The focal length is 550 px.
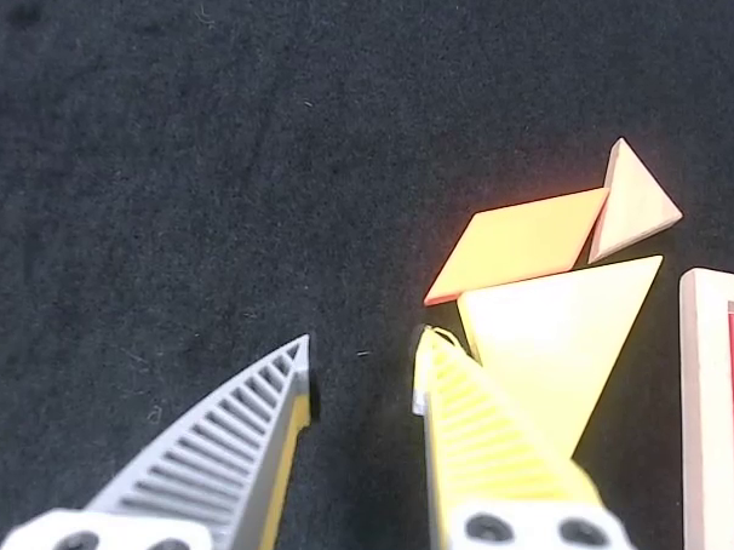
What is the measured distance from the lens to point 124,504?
8.4 centimetres

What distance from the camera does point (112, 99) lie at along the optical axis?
0.638 ft

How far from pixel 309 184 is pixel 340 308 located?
46 mm

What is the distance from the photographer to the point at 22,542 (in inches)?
2.78

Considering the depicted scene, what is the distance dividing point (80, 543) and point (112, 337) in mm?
102

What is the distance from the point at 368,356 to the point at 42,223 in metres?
0.115

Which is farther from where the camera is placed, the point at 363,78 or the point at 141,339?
the point at 363,78

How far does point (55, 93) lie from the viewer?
0.194m

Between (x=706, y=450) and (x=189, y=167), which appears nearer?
(x=706, y=450)

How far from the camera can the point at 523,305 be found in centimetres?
17.4

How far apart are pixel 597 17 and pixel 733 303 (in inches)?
4.84

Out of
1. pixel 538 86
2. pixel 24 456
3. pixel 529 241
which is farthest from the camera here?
pixel 538 86

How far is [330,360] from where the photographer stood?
0.552 feet

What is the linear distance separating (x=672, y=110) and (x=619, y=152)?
0.034 metres

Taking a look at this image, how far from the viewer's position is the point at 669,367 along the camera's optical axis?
0.175 m

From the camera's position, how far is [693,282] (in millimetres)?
181

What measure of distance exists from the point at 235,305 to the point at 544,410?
0.098 meters

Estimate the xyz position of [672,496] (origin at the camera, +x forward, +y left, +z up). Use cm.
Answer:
(16.2, -8.7, -6.3)

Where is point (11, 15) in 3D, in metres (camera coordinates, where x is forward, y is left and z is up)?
(0.204, 0.136, 0.099)

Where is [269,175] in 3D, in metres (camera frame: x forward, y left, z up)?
(0.189, 0.034, 0.035)

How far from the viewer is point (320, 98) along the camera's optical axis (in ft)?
0.661

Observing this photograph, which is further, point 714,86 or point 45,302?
point 714,86

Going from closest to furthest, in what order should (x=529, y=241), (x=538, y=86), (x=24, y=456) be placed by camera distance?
(x=24, y=456)
(x=529, y=241)
(x=538, y=86)
